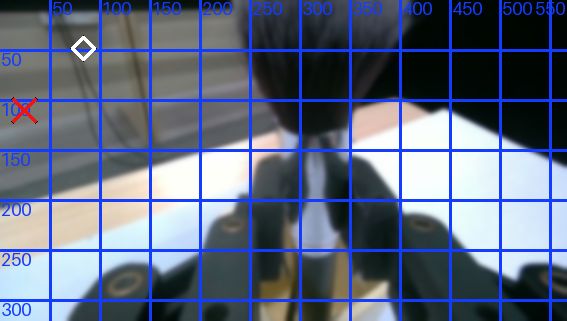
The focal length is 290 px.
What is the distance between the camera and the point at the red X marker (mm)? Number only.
1043
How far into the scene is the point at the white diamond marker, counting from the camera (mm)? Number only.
1060
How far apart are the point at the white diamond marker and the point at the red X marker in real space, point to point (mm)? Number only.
306
